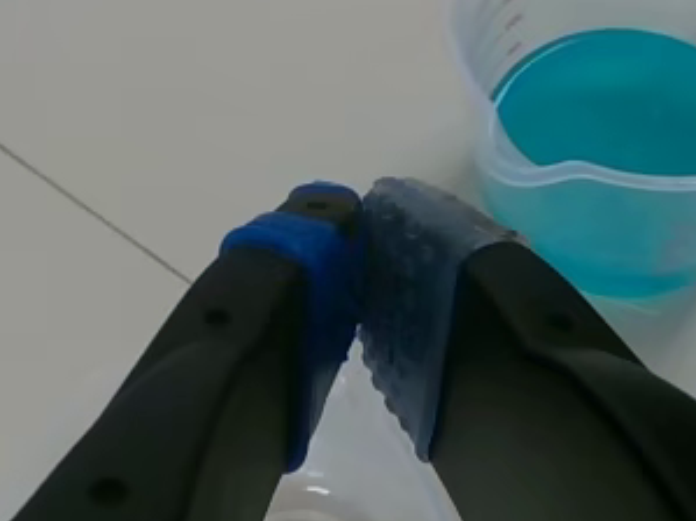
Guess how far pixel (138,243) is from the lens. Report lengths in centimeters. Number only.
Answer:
30.3
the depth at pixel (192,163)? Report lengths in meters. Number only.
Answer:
0.311
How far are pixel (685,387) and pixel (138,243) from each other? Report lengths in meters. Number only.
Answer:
0.172
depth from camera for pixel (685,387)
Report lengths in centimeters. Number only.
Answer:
26.0
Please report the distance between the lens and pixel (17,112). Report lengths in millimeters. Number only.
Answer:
331
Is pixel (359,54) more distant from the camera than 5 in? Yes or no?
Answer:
yes
